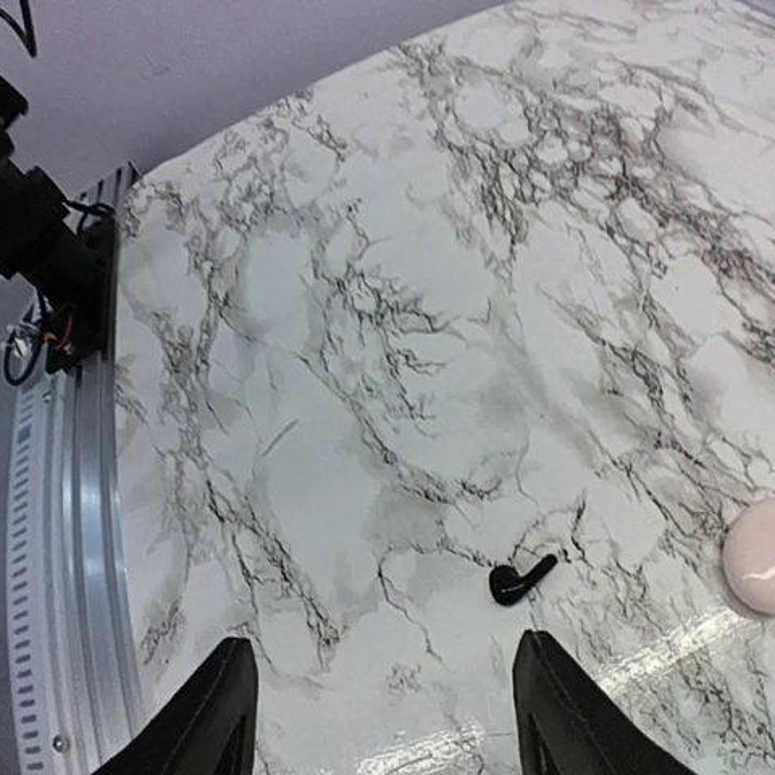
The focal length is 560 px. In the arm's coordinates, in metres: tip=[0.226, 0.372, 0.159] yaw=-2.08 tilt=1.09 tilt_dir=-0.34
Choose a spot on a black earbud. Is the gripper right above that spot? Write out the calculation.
Black earbud: at (509, 585)
Where the gripper would land: (491, 693)
Offset right in the image ≈ 0.012 m
Offset up in the image ≈ 0.044 m
Image right, in the arm's axes = (cos(yaw), sin(yaw)) = (cos(-2.08), sin(-2.08)) = (-0.487, -0.873)
Image up, in the arm's axes = (-sin(yaw), cos(yaw)) = (0.873, -0.487)
Move = offset right * image right + offset up * image up = 0.012 * (-0.487, -0.873) + 0.044 * (0.873, -0.487) = (0.033, -0.032) m
Target = tip + move = (0.226, 0.372) + (0.033, -0.032) = (0.259, 0.340) m
Distance to move = sqrt(0.033^2 + (-0.032)^2) = 0.046 m
Lined up (within 0.02 m)? 0.046 >= 0.02, so no
